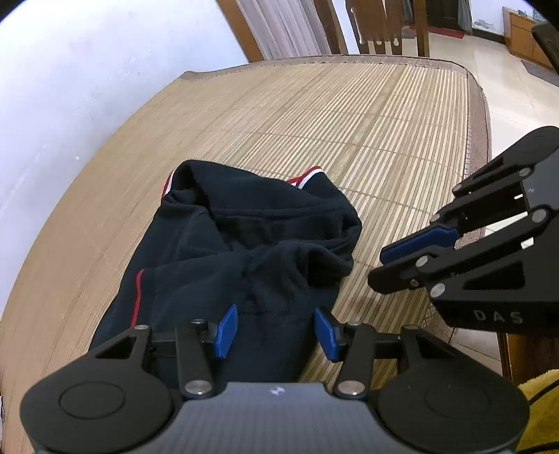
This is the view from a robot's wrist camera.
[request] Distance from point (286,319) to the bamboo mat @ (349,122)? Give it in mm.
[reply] about 243 mm
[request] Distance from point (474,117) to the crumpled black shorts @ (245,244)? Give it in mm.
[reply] about 325 mm
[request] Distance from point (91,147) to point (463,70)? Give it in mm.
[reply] about 956 mm
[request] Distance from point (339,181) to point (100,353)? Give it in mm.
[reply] about 229 mm
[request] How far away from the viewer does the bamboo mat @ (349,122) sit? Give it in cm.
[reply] about 28.1 cm
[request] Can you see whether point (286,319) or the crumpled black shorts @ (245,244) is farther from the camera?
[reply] the crumpled black shorts @ (245,244)
